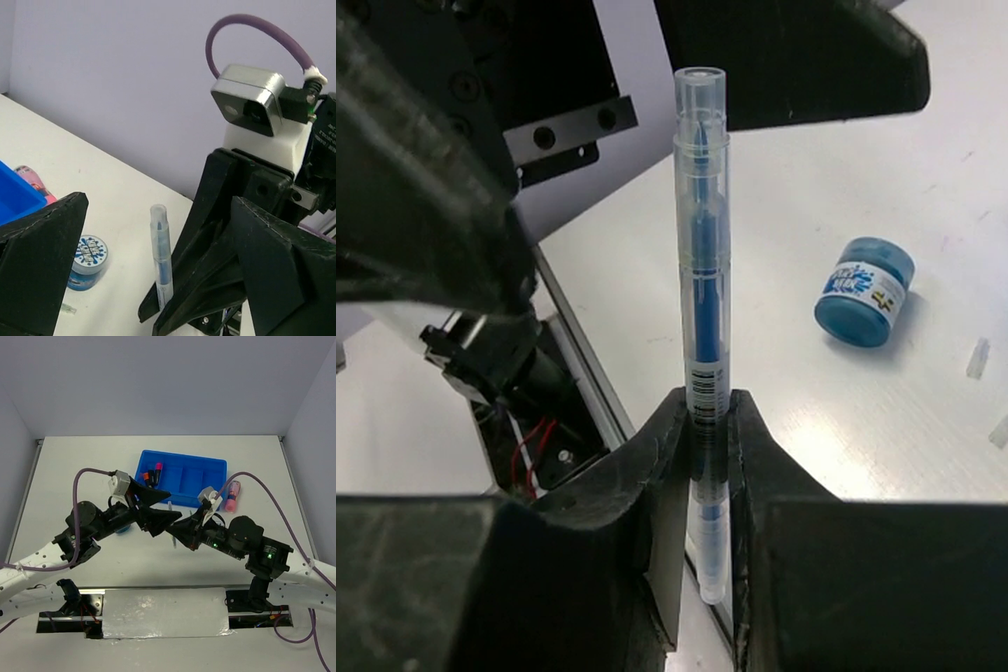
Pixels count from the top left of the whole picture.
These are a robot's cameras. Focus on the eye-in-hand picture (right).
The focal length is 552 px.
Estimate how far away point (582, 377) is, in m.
0.554
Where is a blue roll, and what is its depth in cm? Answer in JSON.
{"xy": [865, 290], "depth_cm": 42.8}
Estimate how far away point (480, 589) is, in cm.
3.4
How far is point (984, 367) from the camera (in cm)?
42.7
